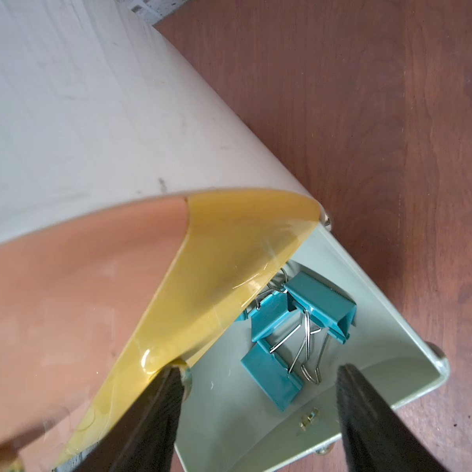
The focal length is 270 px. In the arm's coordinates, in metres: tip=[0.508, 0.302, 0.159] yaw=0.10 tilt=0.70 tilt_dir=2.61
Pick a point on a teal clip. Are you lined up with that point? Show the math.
Teal clip: pixel (329, 307)
Spot straight below the gripper: (355, 298)
Offset right in the picture ≈ -0.016 m
Offset up in the picture ≈ -0.006 m
Picture right, in the arm's axes = (cos(yaw), sin(yaw)) = (cos(0.10), sin(0.10)) = (0.995, 0.100)
Picture up, in the arm's axes = (-sin(yaw), cos(yaw)) = (-0.100, 0.995)
Move = offset right × picture right + offset up × picture up = -0.016 × (0.995, 0.100) + (-0.006) × (-0.100, 0.995) = (-0.015, -0.008) m
New position = tip + move = (0.508, 0.302) + (-0.015, -0.008) = (0.493, 0.294) m
Length of the move = √((-0.015)² + (-0.008)²) = 0.017 m
Lined up (within 0.02 m)? 0.017 < 0.02, so yes
